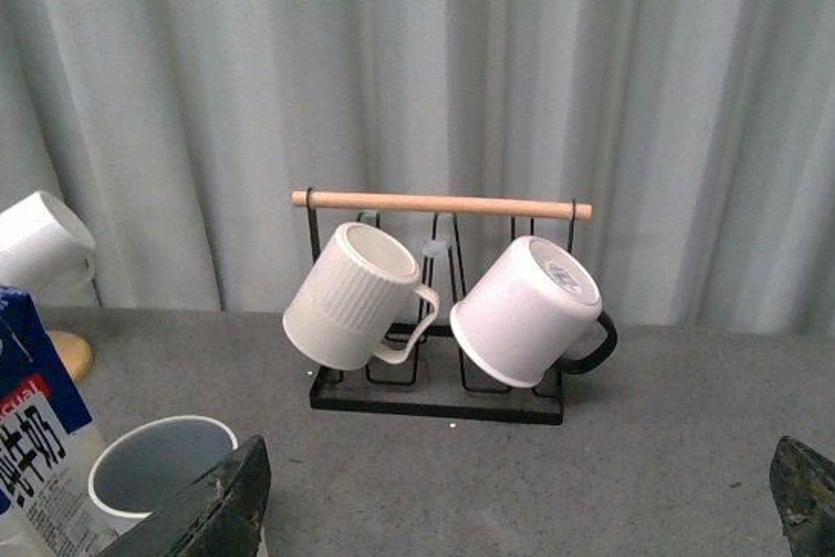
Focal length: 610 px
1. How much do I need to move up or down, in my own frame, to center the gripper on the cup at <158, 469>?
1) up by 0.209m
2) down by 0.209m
2
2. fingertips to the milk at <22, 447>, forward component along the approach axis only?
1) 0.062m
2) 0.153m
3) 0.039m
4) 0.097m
2
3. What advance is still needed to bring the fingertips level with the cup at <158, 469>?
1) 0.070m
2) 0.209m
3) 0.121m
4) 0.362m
2
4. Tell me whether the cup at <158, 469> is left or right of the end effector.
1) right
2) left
2
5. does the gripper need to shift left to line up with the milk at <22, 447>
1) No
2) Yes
2
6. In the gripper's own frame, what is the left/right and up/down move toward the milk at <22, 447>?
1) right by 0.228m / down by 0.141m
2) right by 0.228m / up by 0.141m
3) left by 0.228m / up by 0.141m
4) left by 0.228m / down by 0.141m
4
